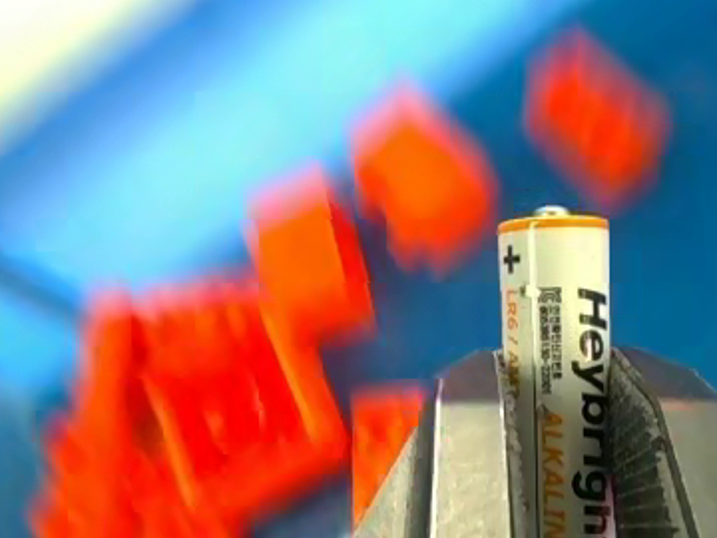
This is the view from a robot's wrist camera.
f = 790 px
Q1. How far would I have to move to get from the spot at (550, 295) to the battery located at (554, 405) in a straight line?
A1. 1.3 centimetres.

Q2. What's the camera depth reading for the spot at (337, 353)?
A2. 18.4 centimetres.

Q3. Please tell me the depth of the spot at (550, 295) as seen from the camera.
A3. 9.3 centimetres.

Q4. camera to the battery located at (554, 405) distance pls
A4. 9.1 centimetres.

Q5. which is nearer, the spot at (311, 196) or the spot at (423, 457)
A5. The spot at (423, 457).

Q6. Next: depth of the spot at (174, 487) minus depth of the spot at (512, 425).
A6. 9.4 centimetres.

